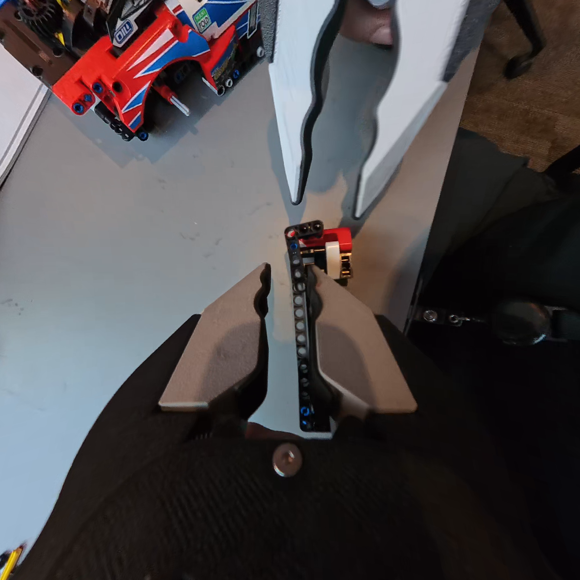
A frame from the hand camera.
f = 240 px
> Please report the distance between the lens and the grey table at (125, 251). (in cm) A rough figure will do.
Estimated at 18 centimeters.
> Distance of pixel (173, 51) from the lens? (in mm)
Roughly 144 millimeters.
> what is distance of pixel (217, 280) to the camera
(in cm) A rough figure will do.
Roughly 18 centimeters.
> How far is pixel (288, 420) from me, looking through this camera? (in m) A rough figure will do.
0.17 meters or so.
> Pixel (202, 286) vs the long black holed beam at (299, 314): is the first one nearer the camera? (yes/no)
no
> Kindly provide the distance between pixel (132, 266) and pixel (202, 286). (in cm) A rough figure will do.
It comes to 5 centimeters.
